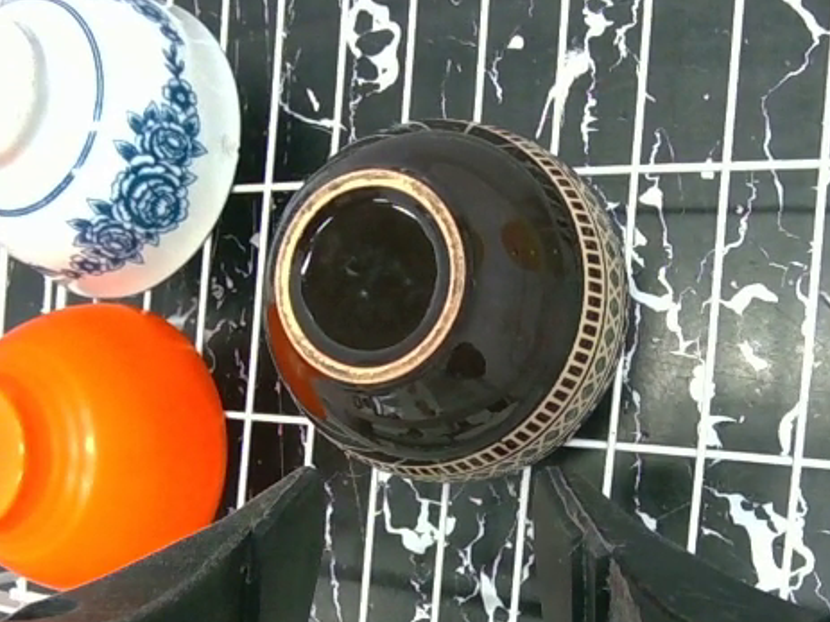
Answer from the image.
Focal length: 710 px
The black bowl @ (443, 291) measures 4 inches across.
Of the two, the black bowl @ (443, 291) and the white bowl @ (81, 103), the one nearest the camera is the black bowl.
The white bowl @ (81, 103) and the black bowl @ (443, 291) are 6 inches apart.
